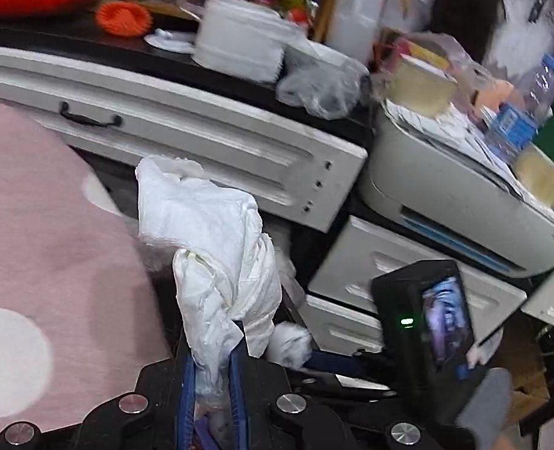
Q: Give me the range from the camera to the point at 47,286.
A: That's 184mm.
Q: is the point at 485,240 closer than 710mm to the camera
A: Yes
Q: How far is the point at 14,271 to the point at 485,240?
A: approx 588mm
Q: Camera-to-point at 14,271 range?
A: Roughly 181mm from the viewpoint.
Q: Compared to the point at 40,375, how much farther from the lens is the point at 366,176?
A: 378mm, approximately.
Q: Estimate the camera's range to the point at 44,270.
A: Approximately 191mm.
